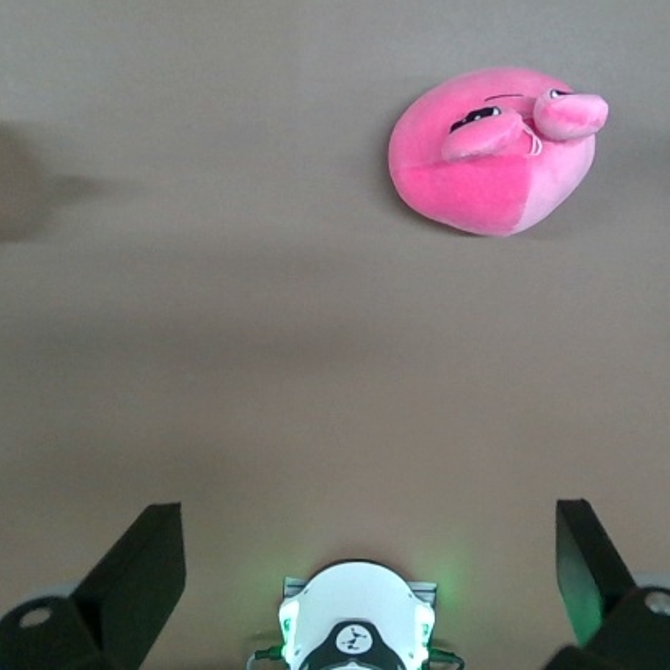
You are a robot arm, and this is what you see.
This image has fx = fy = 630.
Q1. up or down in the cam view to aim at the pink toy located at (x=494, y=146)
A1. Up.

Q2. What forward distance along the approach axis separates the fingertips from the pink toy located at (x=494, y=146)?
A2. Roughly 34.6 cm.

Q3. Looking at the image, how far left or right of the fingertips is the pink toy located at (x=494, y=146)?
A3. Right: 7.8 cm.

